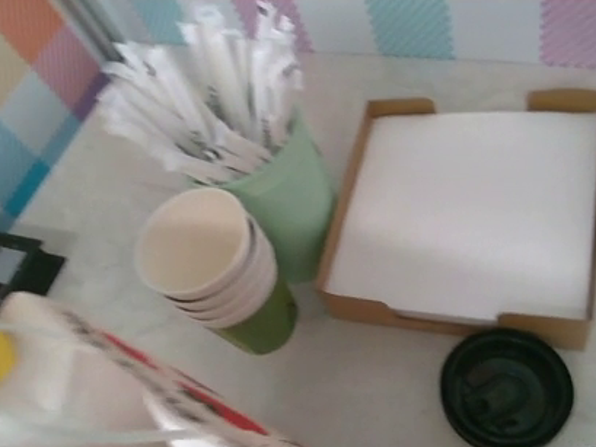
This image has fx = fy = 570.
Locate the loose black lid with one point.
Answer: column 506, row 389
